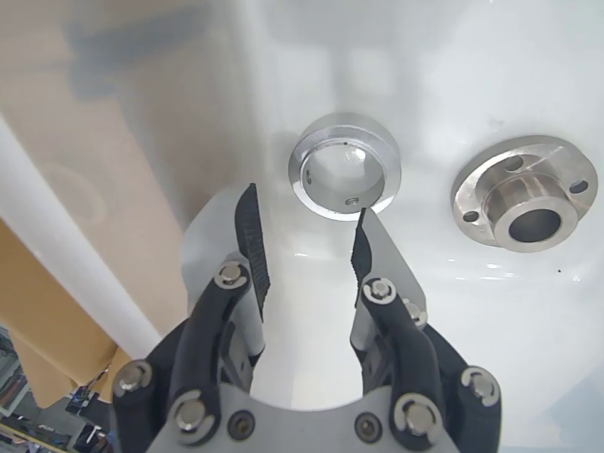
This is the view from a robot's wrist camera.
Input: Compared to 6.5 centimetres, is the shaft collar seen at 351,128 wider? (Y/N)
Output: N
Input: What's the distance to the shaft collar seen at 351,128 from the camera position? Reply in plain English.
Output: About 12.4 centimetres.
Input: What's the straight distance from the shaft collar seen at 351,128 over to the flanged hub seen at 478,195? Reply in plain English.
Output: Just about 6.2 centimetres.
